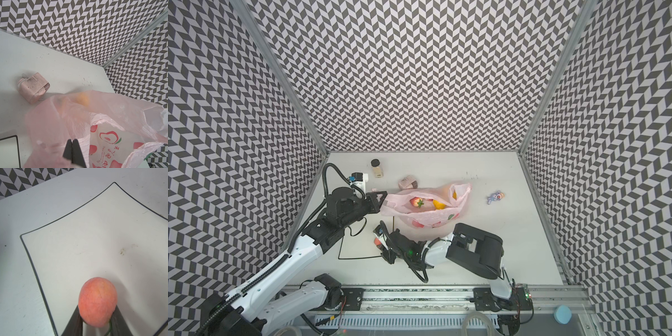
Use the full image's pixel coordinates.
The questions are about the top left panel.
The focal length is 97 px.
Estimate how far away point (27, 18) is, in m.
0.411
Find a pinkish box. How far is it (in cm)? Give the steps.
Pixel: (33, 87)
Opposite edges: (24, 78), (42, 95)
Size in the image = √((42 - 24)² + (95 - 78)²) = 25 px
Physical size ≈ 7.5 cm
Distance from the camera = focal length × physical size / size in the image = 97 × 7.5 / 25 = 29.1 cm
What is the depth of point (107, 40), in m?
0.645
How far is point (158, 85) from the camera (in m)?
0.611
